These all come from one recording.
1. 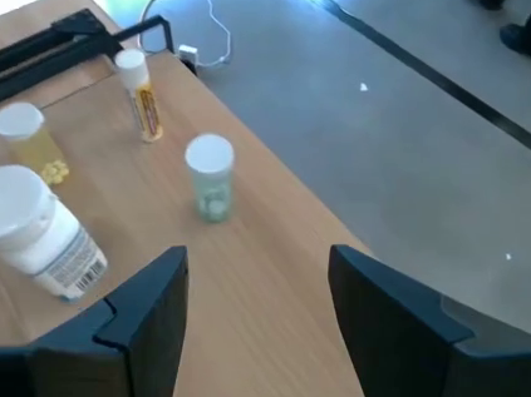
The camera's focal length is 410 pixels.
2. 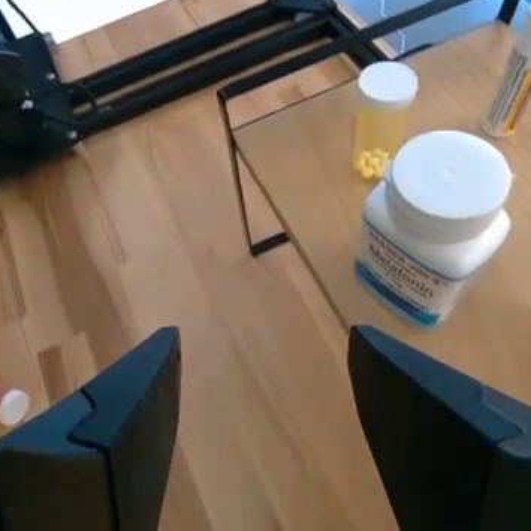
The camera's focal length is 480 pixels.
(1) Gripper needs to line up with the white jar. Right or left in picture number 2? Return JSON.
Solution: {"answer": "right"}
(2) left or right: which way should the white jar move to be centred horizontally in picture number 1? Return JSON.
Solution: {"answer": "right"}
